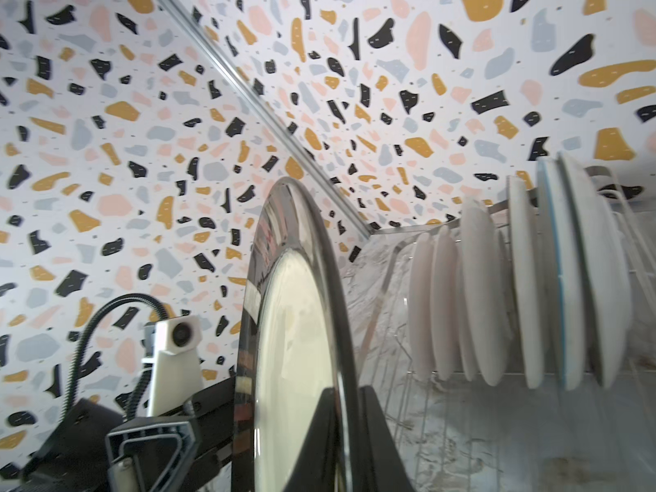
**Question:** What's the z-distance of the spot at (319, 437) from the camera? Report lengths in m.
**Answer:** 0.070 metres.

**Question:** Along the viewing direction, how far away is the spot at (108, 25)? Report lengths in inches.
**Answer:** 26.4 inches.

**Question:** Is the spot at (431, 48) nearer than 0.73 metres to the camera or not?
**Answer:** Yes.

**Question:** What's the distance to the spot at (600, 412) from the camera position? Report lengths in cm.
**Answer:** 24.7 centimetres.

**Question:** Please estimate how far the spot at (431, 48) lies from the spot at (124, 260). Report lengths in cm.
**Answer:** 75.2 centimetres.

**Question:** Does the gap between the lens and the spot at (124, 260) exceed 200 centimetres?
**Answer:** No.

